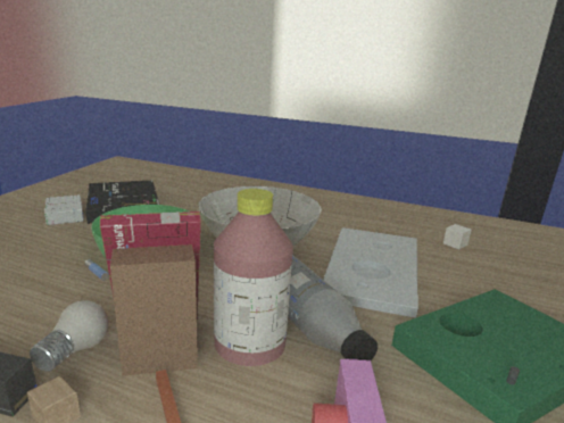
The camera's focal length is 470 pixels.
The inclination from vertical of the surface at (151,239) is 22°.
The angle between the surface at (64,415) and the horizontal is 90°.
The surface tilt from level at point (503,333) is 0°.
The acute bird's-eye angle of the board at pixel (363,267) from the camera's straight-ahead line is 13°.
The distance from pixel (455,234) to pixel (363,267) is 6.5 inches.
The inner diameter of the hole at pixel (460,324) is 1.5 inches.
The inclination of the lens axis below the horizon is 21°.
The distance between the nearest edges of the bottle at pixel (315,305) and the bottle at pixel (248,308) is 0.3 inches.
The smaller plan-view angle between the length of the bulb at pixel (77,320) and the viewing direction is 16°.
